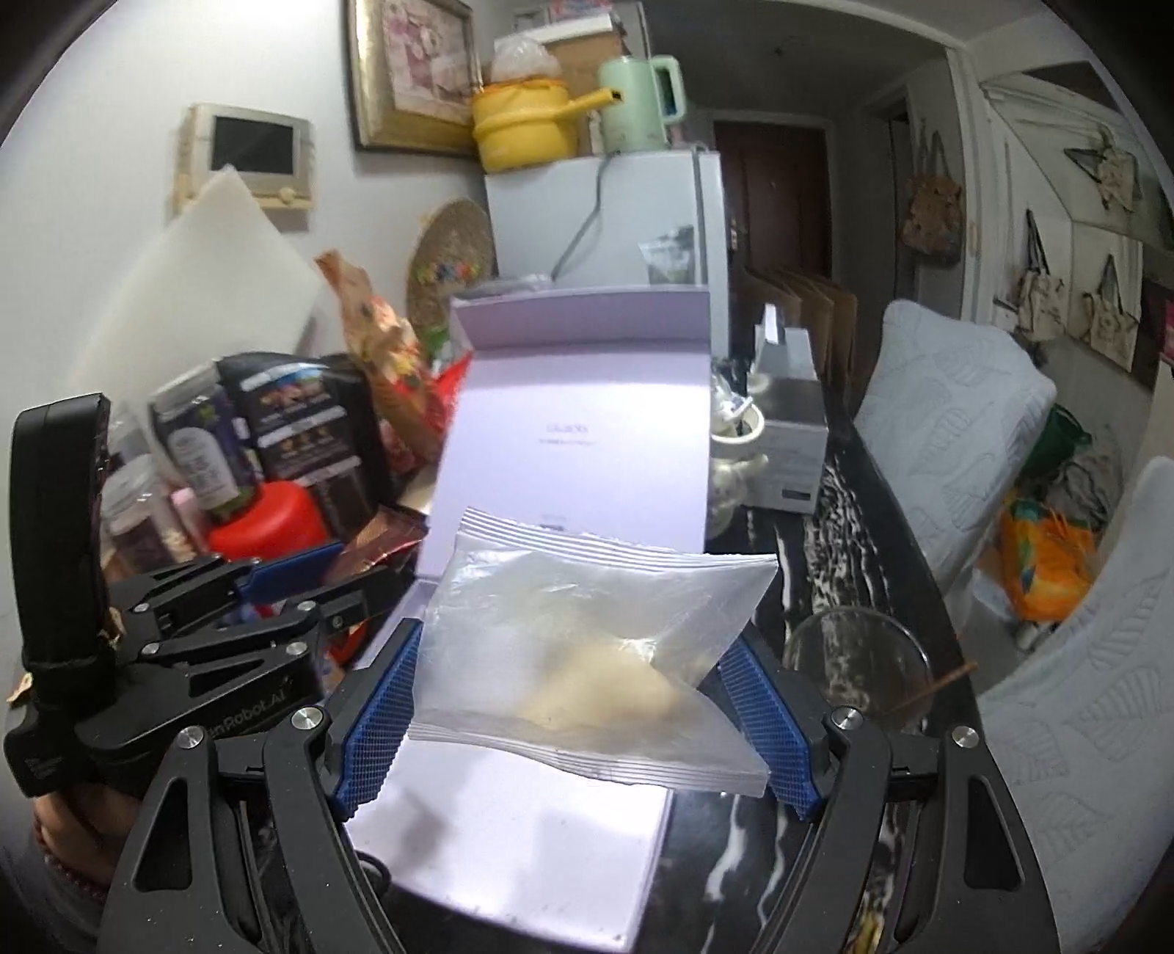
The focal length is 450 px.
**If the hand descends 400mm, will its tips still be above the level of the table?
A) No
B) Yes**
A

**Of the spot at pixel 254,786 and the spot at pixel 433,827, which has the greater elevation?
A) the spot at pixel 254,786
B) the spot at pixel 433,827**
A

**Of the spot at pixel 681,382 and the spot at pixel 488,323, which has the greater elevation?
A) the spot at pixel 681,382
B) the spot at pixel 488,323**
B

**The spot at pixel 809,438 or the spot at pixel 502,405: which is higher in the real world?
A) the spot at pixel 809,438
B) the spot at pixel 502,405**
B

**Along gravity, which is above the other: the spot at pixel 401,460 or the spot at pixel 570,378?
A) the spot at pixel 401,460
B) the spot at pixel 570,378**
B

